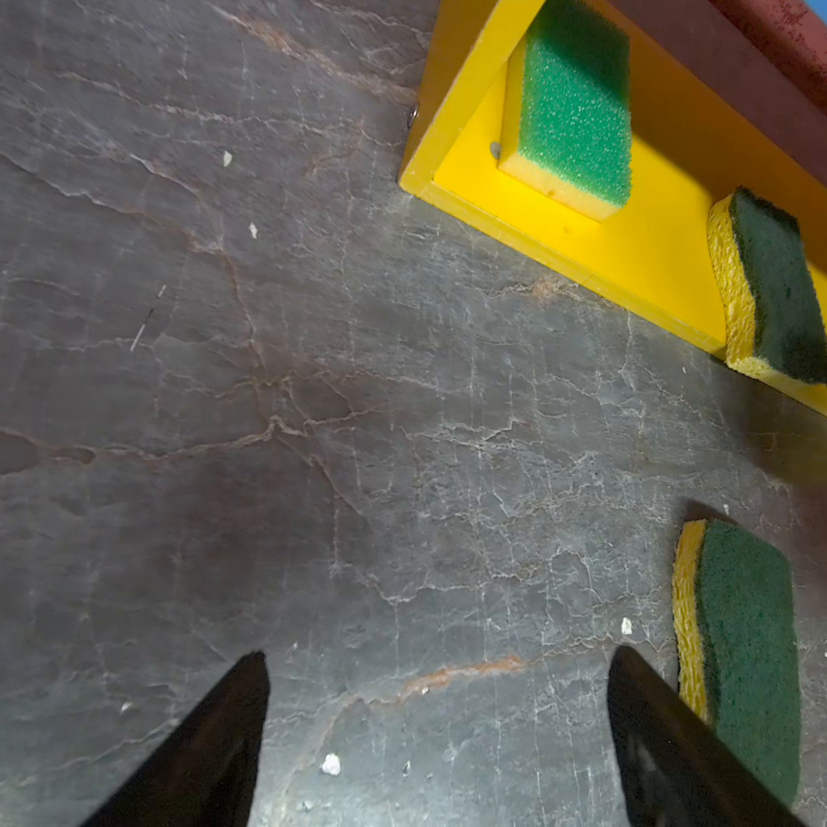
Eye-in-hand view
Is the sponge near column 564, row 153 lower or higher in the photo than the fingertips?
higher
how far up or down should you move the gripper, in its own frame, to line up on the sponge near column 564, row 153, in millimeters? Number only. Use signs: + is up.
90
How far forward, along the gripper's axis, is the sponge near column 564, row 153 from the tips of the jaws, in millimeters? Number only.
192
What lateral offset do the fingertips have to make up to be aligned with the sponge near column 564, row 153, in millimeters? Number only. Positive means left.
-61
